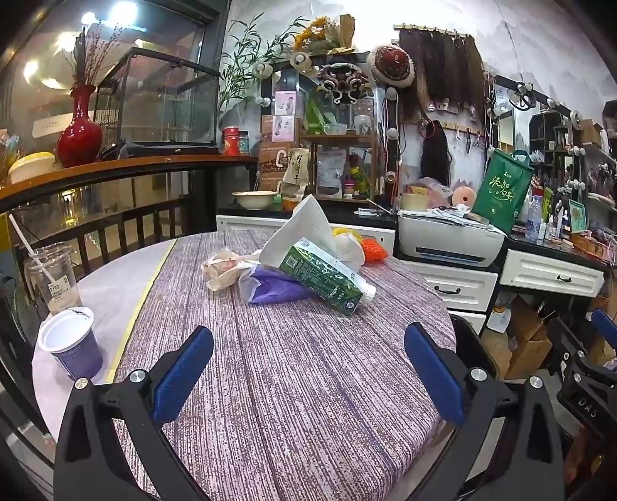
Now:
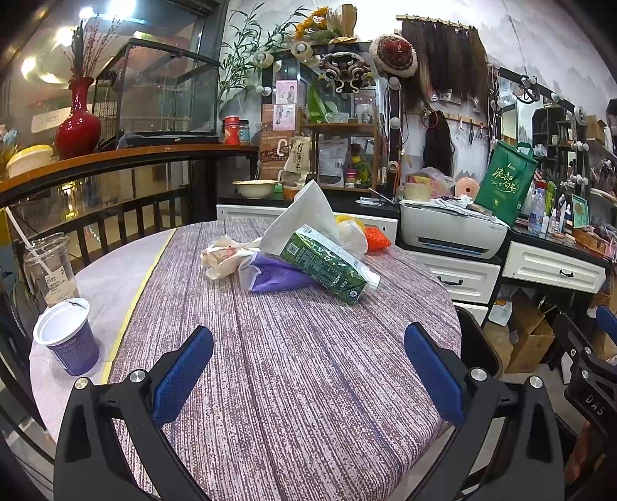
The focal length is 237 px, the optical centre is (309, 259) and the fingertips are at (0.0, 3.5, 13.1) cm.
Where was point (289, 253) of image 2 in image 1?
[288, 266]
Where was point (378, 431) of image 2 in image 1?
[373, 436]
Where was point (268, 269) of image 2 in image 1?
[268, 281]
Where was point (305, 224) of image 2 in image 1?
[304, 237]
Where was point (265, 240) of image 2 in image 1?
[265, 253]
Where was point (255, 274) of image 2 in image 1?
[254, 286]
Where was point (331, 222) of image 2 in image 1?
[328, 235]
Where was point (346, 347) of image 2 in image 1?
[343, 356]
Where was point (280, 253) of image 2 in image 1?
[279, 266]
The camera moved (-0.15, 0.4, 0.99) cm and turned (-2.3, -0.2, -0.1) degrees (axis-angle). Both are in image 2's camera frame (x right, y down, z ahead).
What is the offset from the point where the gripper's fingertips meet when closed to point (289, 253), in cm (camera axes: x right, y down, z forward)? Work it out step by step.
Match in image 1: (288, 266)
Lens distortion: small
With the camera's turn undone = (288, 266) rotated by (2.3, 0.2, 0.1) degrees = (289, 256)
Disparity in y = 256 - 253 = 3 px, too small to triangulate
Depth by eye ≈ 30.9 cm
Right of the camera = (x - centre x) * depth / focal length = (289 - 309) * 30.9 / 237 = -2.6 cm
Down from the camera = (y - centre y) * depth / focal length = (253 - 259) * 30.9 / 237 = -0.8 cm
From the fingertips = (right, down, depth) - fingertips = (-2.6, -0.8, 30.9) - (0.0, 3.5, 13.1) = (-2.6, -4.3, 17.8) cm
Would the fingertips close on that exact spot? no
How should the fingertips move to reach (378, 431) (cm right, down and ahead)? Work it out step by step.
Match in image 1: (373, 436)
Lens distortion: too large to triangulate
Depth by eye ≈ 14.5 cm
Right of the camera ≈ 5.4 cm
Down from the camera ≈ 13.6 cm
From the fingertips = (right, down, depth) - fingertips = (5.4, 13.6, 14.5) - (0.0, 3.5, 13.1) = (5.4, 10.1, 1.4) cm
Would the fingertips close on that exact spot? no
